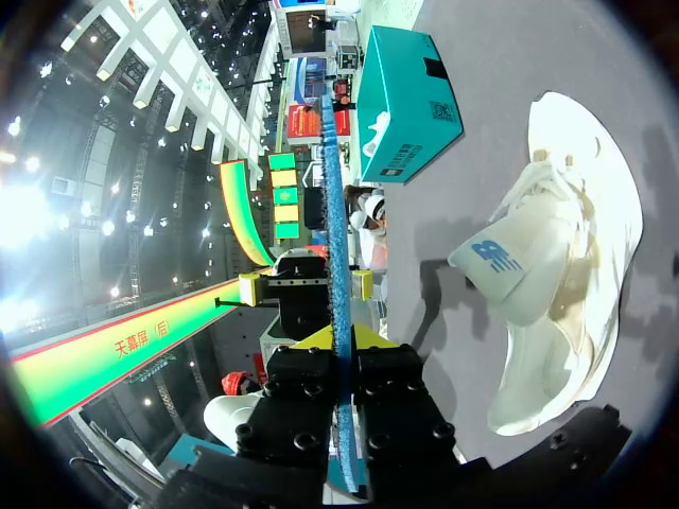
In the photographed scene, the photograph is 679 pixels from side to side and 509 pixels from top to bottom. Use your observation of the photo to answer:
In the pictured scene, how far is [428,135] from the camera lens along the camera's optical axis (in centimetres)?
35.3

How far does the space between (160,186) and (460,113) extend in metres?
5.92

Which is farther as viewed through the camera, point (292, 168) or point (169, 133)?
point (292, 168)

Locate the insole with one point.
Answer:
[336,212]

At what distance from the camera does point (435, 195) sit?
470 mm

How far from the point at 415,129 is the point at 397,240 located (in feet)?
1.61

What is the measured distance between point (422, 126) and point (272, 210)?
24.825 feet

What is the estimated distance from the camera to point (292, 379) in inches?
2.53

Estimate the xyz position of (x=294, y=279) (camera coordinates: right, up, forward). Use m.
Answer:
(-0.059, -0.042, 0.259)

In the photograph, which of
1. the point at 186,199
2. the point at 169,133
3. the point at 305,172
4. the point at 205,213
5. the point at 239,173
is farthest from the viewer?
the point at 305,172

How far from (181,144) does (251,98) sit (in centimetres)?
378.1

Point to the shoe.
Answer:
(552, 287)

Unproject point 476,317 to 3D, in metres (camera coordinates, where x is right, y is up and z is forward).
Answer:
(0.222, -0.124, 0.315)

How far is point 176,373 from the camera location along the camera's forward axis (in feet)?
12.76

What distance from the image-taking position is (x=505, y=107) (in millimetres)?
203

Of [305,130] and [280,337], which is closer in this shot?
[280,337]

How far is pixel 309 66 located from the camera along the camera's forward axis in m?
6.04

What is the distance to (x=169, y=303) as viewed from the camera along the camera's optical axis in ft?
13.33

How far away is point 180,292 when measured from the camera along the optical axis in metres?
4.73
